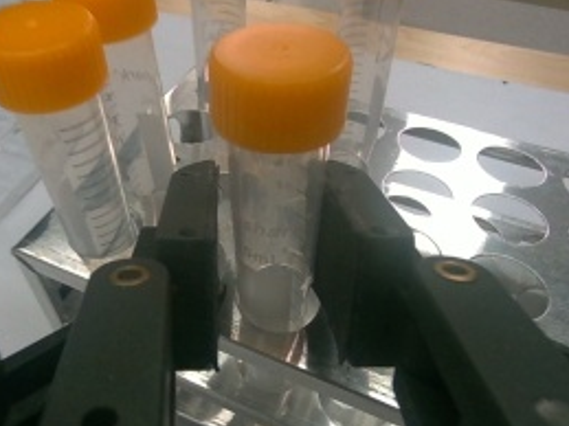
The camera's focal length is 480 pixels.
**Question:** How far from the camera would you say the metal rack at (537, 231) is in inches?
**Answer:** 5.0 inches.

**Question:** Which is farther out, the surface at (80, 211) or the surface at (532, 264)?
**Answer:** The surface at (532, 264).

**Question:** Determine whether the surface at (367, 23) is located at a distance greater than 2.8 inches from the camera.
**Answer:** Yes.

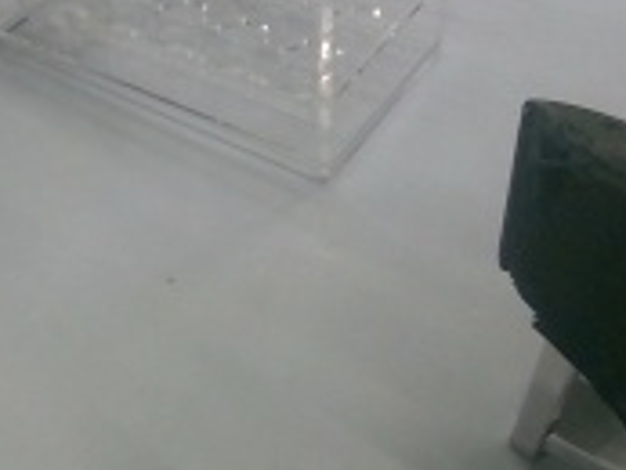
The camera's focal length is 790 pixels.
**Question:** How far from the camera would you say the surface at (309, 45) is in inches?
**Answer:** 8.7 inches.

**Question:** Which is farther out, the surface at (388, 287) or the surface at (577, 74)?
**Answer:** The surface at (577, 74).

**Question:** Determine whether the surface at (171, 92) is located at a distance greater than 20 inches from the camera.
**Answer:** No.

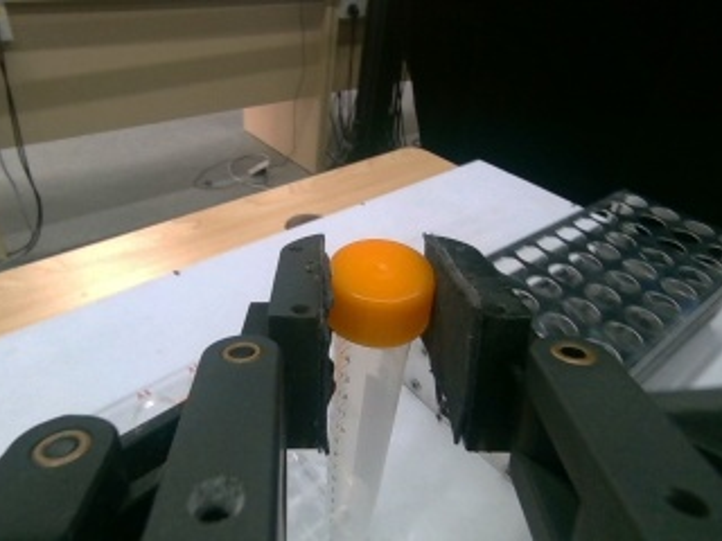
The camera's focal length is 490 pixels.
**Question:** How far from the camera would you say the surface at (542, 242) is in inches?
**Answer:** 13.0 inches.

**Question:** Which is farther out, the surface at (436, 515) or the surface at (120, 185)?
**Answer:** The surface at (120, 185).

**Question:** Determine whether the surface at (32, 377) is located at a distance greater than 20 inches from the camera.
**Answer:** No.

